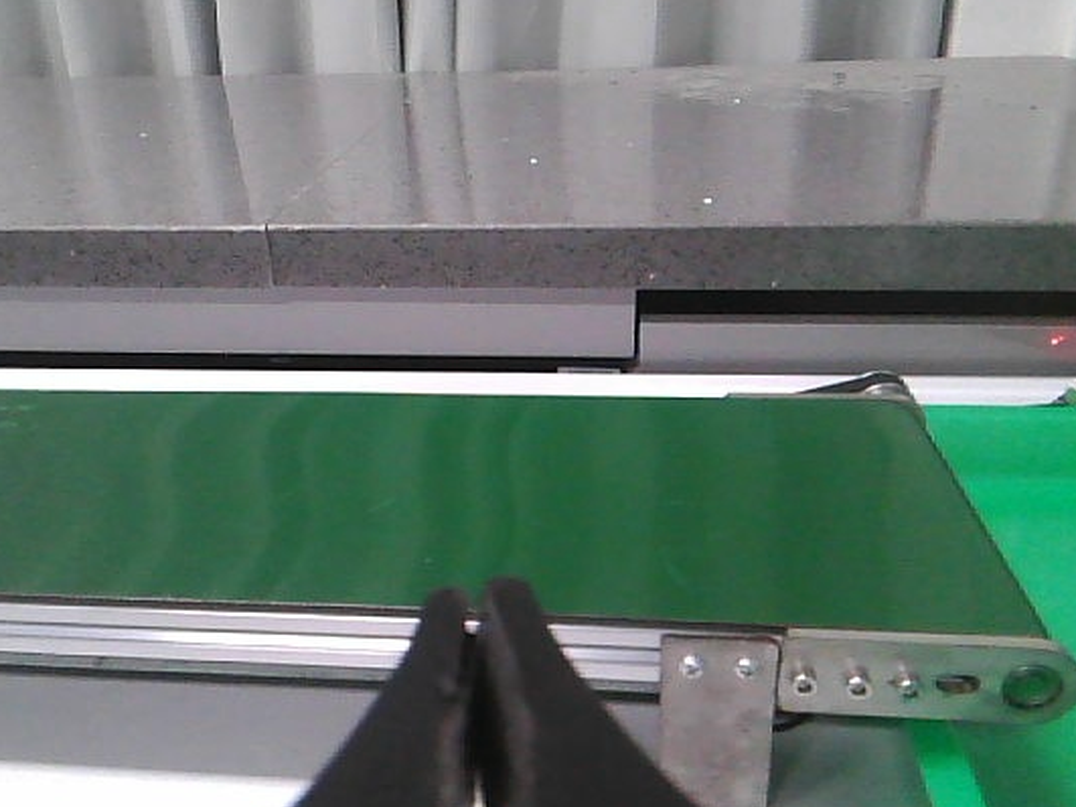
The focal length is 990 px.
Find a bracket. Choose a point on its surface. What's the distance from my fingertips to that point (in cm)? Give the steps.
Where the fingertips would meet: at (489, 660), depth ≈ 11.7 cm
Bracket: at (716, 676), depth ≈ 29.0 cm
Ahead = object depth - fingertip depth = 29.0 - 11.7 = 17.3 cm
Right of the fingertips ≈ 6.7 cm
Down from the fingertips ≈ 5.1 cm
Total distance = √(ahead² + right² + down²) = √(17.3² + 6.7² + 5.1²) = 19.2 cm
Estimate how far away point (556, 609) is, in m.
0.30
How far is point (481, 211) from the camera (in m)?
0.59
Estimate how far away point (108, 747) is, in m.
0.36
